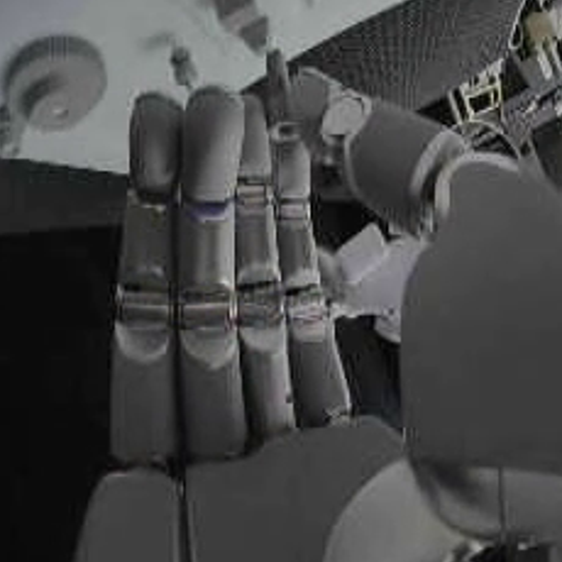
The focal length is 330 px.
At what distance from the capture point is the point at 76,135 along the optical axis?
0.222m

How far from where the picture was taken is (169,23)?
17.4 centimetres

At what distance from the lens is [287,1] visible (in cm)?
19.2

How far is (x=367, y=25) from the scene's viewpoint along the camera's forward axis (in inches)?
10.08

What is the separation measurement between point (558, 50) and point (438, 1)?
1375 mm

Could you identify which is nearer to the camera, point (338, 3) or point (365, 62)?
point (338, 3)

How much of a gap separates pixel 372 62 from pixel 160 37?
24.7 centimetres

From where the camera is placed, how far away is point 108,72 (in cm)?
18.5

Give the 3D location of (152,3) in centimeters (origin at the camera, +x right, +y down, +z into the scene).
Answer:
(-7.9, -12.0, 15.4)

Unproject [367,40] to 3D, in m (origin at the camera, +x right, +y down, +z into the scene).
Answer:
(0.080, -0.192, 0.281)

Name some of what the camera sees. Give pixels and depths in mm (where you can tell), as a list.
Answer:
- small peg (235,18): 156 mm
- gear (52,81)

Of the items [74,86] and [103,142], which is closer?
[74,86]

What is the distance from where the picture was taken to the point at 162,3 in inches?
6.17

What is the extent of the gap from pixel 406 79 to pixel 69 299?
519 mm

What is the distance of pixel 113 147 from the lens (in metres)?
0.269

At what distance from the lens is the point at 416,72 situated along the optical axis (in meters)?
0.399

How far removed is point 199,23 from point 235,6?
0.151ft
